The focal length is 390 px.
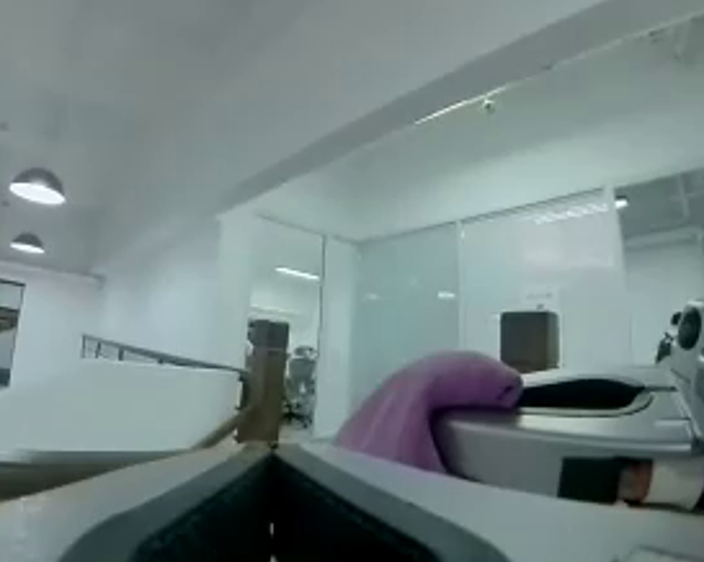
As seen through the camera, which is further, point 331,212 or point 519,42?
point 331,212

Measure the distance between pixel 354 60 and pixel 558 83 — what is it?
6.988ft

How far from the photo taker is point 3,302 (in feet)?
17.680

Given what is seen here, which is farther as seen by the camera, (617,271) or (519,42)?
(617,271)

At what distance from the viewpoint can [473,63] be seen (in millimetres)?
1304

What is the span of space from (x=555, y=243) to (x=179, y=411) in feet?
9.345

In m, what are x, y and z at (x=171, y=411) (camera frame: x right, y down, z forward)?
(-0.856, 0.655, 1.717)

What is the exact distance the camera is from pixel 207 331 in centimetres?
304.7

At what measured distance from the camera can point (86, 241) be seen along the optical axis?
5978mm

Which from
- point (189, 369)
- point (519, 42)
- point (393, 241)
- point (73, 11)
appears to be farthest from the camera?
point (393, 241)

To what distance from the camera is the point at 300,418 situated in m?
5.642

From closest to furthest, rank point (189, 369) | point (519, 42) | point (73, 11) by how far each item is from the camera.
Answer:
point (519, 42) → point (189, 369) → point (73, 11)

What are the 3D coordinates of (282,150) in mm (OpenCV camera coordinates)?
(-371, -728, 2066)

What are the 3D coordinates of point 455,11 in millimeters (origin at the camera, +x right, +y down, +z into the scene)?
(453, -1052, 1371)

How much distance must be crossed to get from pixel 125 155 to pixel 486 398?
5490 millimetres

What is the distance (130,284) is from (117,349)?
3.233 feet

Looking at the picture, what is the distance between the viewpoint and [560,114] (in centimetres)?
291.8

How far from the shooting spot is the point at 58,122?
11.670ft

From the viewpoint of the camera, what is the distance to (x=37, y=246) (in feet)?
15.008

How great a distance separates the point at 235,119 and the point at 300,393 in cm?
419.2

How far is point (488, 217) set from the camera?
10.993ft

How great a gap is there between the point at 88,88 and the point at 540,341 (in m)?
4.413

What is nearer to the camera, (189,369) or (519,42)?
(519,42)
